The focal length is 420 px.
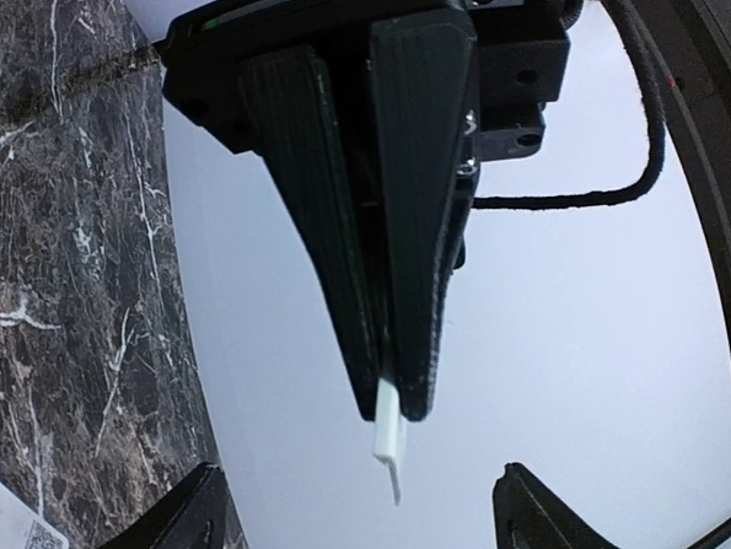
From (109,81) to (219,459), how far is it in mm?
521

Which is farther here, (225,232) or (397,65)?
(225,232)

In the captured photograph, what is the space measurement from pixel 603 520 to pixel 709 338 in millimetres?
390

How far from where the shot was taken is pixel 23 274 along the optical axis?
0.236 m

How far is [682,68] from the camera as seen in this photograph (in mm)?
2117

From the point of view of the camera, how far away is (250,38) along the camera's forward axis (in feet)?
0.254

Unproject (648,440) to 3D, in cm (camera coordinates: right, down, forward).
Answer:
(50.1, 29.3, 59.1)

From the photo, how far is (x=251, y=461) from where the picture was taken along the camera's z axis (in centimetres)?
56.9

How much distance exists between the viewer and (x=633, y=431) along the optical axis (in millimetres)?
593

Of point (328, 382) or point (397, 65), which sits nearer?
point (397, 65)

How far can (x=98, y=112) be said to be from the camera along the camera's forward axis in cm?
38.5

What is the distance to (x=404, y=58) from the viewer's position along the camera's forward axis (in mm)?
68

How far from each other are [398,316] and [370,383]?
0.015 meters

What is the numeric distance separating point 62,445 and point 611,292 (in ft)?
2.436

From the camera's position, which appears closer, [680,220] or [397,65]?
[397,65]

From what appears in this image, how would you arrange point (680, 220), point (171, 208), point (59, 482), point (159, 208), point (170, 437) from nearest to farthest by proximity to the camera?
point (59, 482), point (170, 437), point (159, 208), point (171, 208), point (680, 220)

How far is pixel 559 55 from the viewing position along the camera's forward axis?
8.5 centimetres

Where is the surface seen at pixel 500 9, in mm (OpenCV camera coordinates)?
(32, -62, 81)

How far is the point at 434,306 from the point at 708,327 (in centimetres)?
83.7

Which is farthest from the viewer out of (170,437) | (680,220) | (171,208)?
(680,220)

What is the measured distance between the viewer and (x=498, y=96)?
103 millimetres

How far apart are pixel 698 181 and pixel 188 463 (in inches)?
116.11

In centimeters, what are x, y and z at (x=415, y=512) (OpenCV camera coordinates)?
(7.8, 36.4, 57.1)
